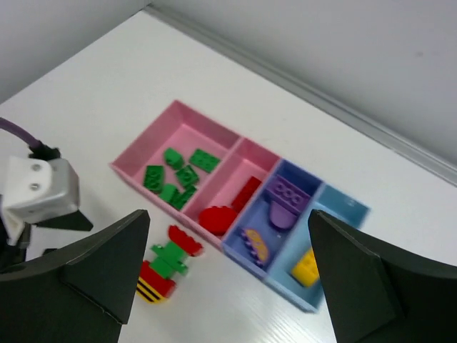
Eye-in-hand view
To push the green brick at column 154, row 175 toward the gripper, which side of it should your hand go on, left or right, as seen from the camera? Format: JSON
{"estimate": "left"}
To bring the green brick at column 154, row 175 to the middle of the view, should the viewport pan right or left? Format: JSON
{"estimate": "left"}
